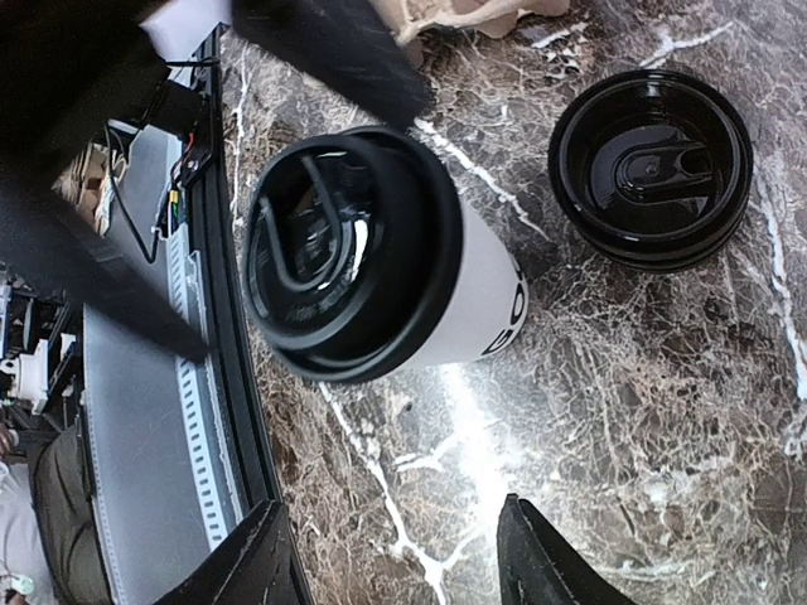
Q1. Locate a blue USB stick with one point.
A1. The camera can't see the blue USB stick from here.

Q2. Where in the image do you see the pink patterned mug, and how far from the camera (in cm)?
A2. I can't answer that: there isn't a pink patterned mug in the photo.

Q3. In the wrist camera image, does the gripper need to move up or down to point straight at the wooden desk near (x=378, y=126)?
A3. There isn't a wooden desk in this view.

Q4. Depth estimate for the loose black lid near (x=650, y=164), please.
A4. around 15.9 cm

